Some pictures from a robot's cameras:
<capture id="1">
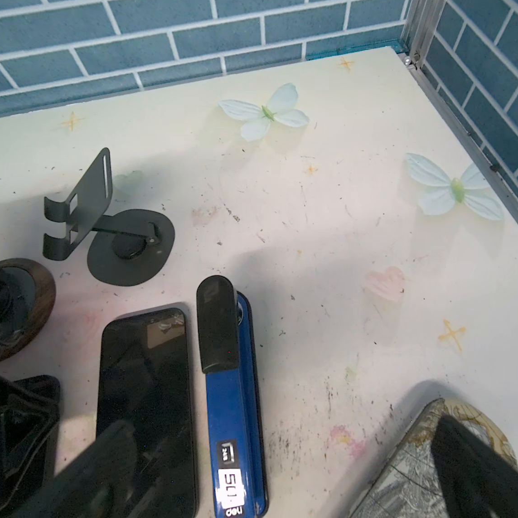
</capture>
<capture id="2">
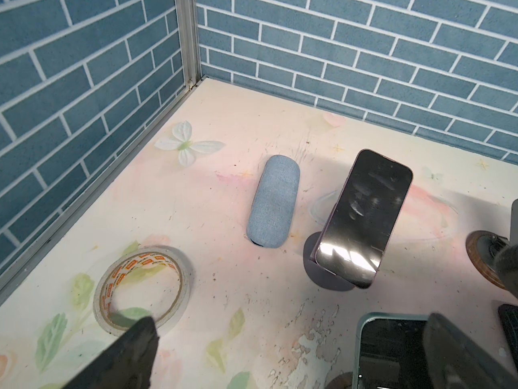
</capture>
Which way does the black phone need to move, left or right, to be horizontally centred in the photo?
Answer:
Left.
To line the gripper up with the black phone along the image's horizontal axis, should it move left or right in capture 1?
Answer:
Left.
